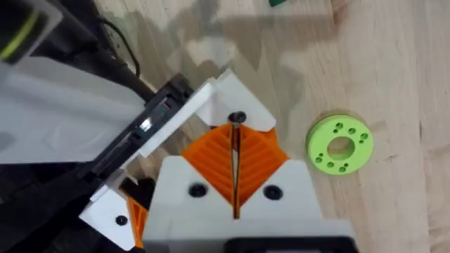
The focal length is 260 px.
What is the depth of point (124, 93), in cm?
15.6
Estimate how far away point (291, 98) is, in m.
0.349
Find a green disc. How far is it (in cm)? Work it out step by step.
Position in the image: (339, 141)
Edges: (306, 145), (373, 145)
Apparent size = 373 − 306 = 67 px
Actual size ≈ 8.6 cm
Depth = focal length × actual size / apparent size = 260 × 8.6 / 67 = 33.4 cm
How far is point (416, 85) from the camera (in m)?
0.335
